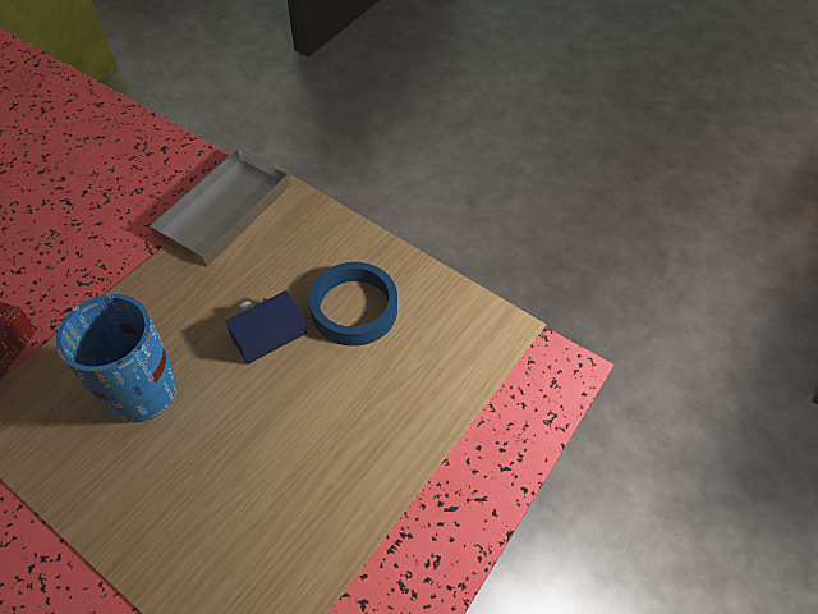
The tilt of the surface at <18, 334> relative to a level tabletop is 90°.
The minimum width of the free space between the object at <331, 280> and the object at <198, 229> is 126 millimeters.
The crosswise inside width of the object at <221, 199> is 78 millimeters.
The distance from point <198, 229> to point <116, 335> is 194 millimeters.
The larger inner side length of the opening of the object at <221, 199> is 151 millimeters.
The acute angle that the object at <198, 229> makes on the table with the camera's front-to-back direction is 32°.
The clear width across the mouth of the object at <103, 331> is 71 millimeters.
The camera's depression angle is 56°.
